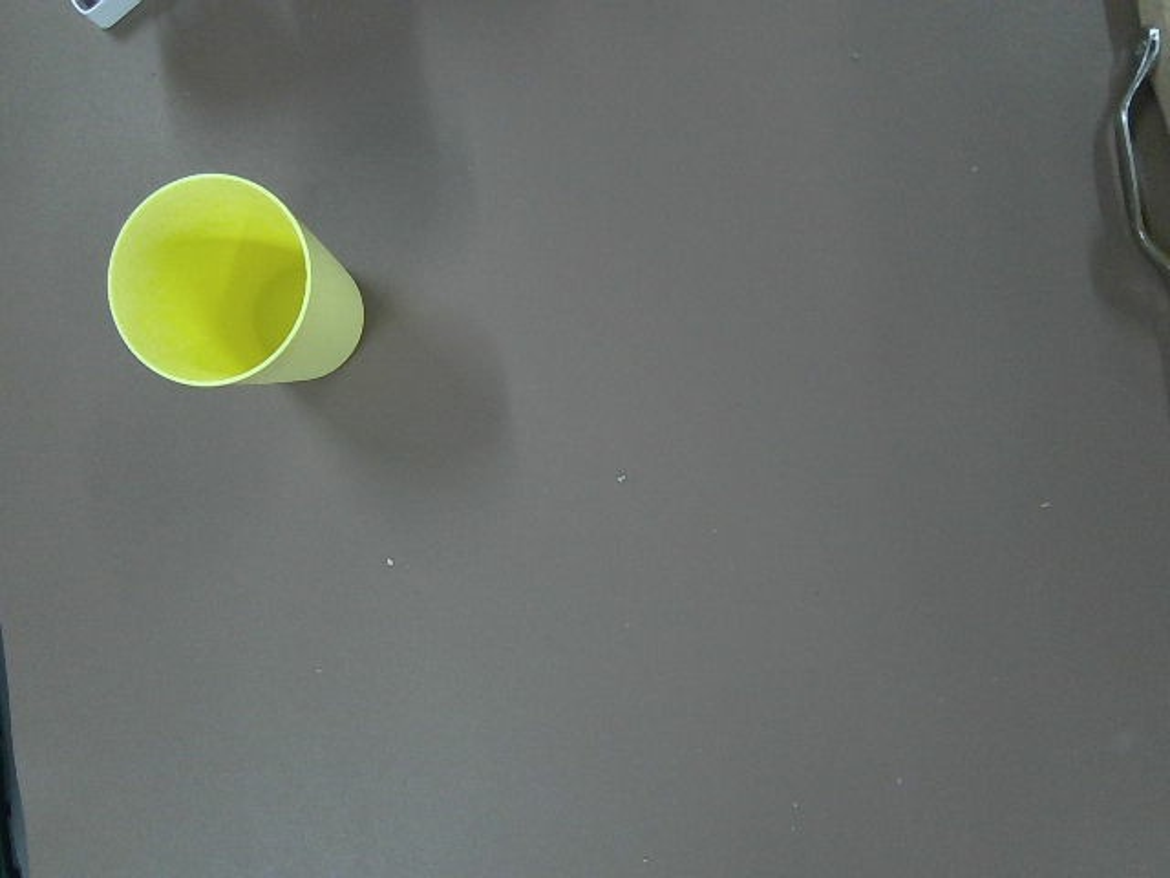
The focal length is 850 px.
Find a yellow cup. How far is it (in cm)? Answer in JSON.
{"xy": [229, 278], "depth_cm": 35.4}
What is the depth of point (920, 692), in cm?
34.6
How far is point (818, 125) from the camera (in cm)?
35.6
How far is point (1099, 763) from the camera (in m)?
0.339
